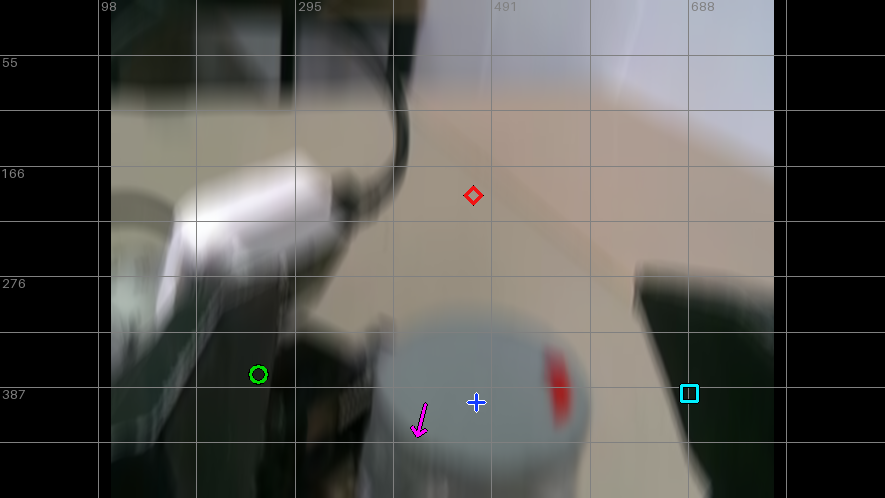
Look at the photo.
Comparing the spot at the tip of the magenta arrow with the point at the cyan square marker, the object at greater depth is the spot at the tip of the magenta arrow.
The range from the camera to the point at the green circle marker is 3.4 inches.
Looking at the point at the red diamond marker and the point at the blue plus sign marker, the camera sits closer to the point at the blue plus sign marker.
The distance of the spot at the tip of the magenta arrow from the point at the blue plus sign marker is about 0.6 inches.
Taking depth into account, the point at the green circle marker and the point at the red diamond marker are 18.9 inches apart.
